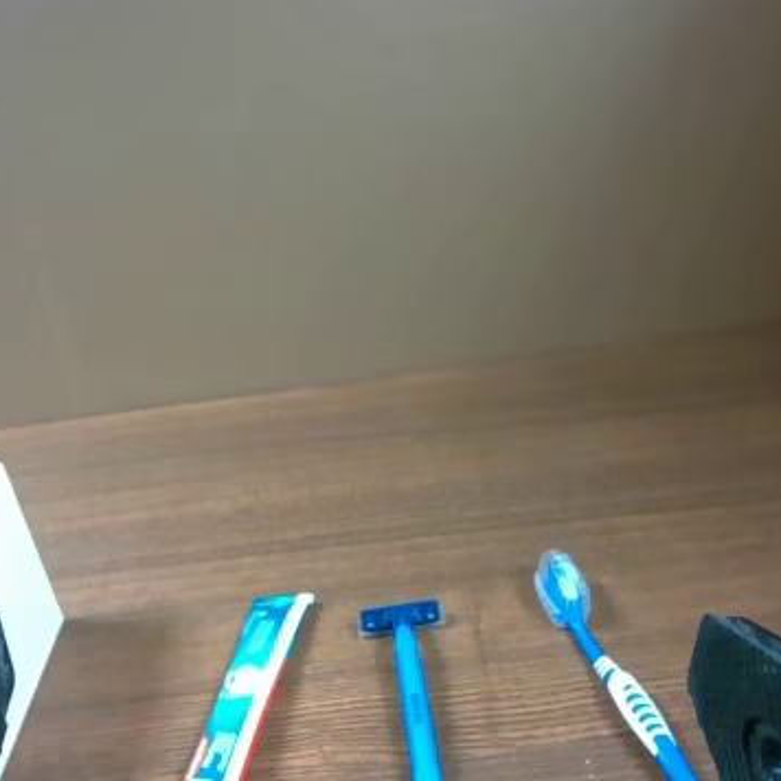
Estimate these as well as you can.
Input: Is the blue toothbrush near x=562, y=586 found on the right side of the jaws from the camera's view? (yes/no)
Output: Yes
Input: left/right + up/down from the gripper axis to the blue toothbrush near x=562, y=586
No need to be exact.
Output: 9 cm to the right and 16 cm down
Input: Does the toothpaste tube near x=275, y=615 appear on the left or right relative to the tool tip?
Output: Left
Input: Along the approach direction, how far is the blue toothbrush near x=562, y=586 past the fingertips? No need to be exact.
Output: Around 20 cm
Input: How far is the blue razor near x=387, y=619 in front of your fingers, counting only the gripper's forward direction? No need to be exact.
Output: Around 20 cm
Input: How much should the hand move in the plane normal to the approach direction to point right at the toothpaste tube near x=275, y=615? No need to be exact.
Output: 5 cm to the left and 18 cm down
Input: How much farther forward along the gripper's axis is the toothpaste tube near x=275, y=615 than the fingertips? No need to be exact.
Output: Around 20 cm
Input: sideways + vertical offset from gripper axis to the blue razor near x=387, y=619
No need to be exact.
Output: 1 cm to the right and 18 cm down
